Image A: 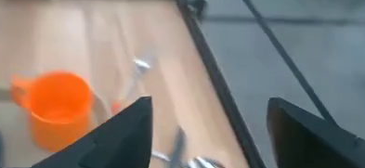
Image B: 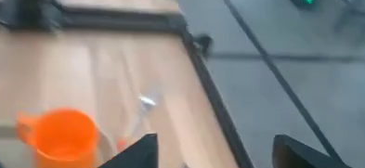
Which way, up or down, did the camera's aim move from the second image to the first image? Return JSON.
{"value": "down"}
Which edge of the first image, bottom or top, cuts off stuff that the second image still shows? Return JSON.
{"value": "top"}
